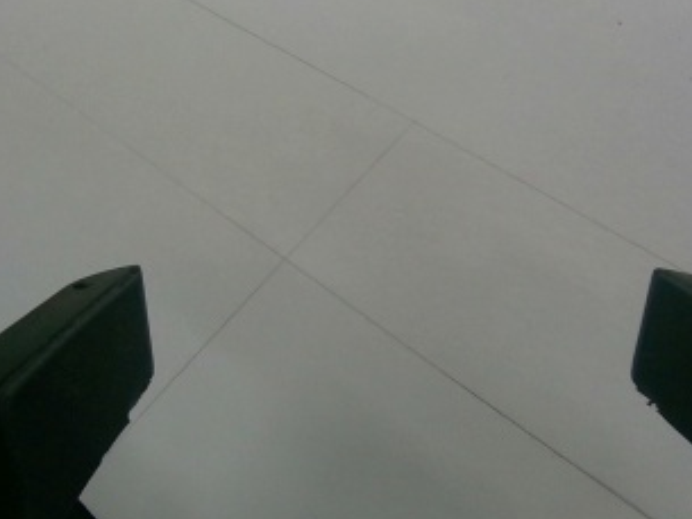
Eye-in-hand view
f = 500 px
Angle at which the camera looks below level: 63°
